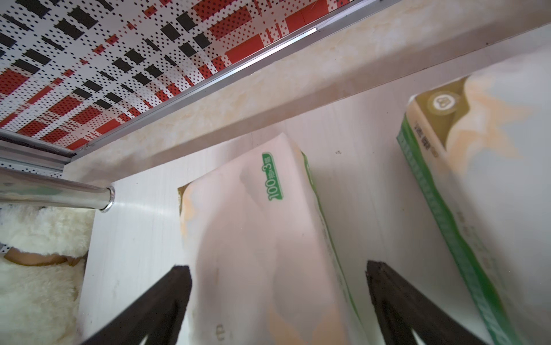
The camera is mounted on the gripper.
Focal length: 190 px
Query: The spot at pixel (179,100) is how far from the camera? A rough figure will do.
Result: 39 cm
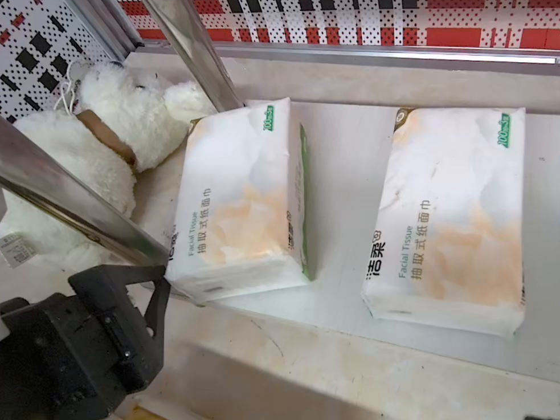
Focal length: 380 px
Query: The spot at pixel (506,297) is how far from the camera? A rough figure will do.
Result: 18 cm
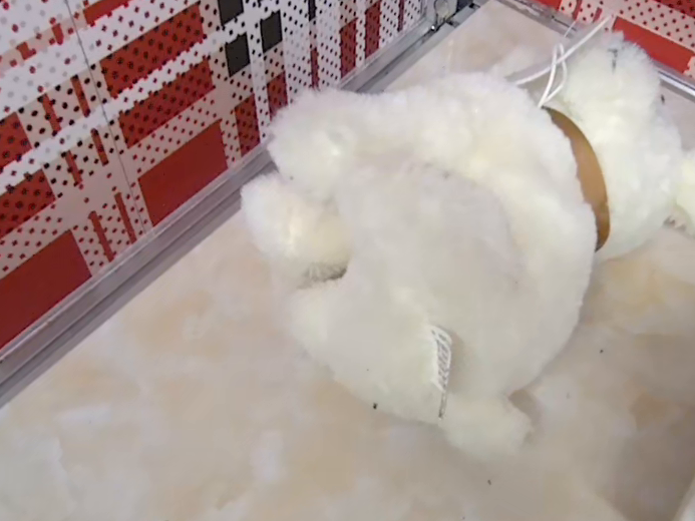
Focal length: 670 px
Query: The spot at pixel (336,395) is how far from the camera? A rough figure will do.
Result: 33 cm
